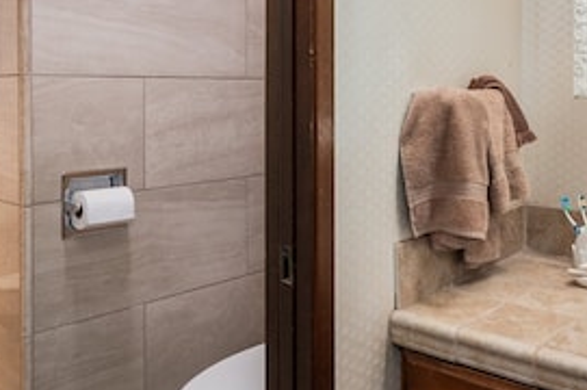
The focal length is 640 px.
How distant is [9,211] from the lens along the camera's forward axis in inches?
68.9

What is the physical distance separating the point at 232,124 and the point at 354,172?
929 millimetres

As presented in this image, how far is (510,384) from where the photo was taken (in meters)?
1.13

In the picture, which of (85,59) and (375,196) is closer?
(375,196)

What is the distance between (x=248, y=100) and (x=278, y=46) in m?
0.92

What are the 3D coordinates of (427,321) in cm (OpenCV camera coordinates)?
(27, 24, 126)

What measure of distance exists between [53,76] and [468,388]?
4.02 feet

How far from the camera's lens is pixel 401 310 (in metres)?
1.33

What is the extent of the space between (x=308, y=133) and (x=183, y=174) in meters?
0.91

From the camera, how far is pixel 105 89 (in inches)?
70.6

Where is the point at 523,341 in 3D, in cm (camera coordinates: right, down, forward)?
(40, 25, 111)

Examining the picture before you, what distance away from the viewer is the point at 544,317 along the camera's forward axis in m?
1.22

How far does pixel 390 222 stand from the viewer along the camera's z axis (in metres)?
1.32

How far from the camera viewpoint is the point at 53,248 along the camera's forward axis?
177 centimetres

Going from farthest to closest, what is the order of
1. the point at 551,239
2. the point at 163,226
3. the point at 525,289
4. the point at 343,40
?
the point at 163,226, the point at 551,239, the point at 525,289, the point at 343,40

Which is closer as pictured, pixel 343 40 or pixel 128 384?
pixel 343 40

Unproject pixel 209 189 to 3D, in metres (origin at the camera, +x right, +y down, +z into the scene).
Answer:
(-0.25, -0.03, 2.07)

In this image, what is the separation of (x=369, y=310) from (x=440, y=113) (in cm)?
42

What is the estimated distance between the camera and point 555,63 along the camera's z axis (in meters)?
1.61

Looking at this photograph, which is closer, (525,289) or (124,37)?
(525,289)

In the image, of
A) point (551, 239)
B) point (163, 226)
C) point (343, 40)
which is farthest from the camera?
point (163, 226)

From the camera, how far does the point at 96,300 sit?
1875 millimetres

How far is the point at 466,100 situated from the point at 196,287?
1121 millimetres
